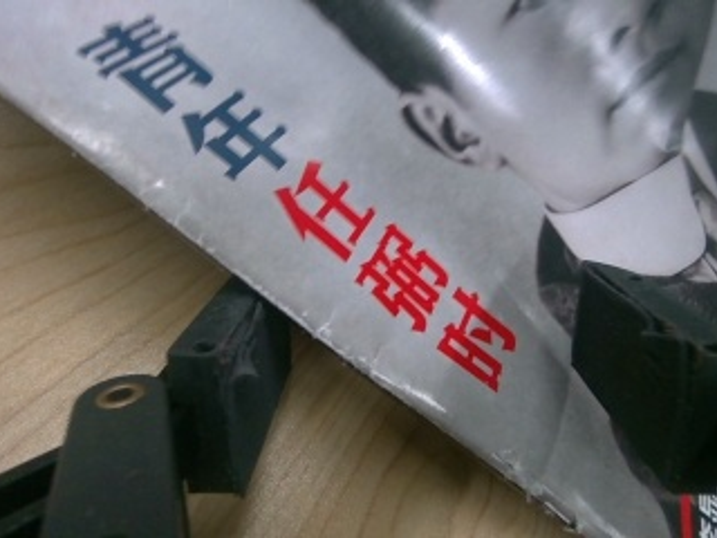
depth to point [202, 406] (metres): 0.06
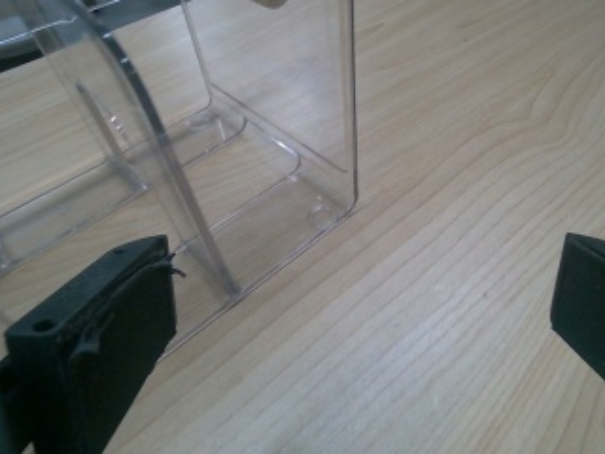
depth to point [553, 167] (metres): 0.22
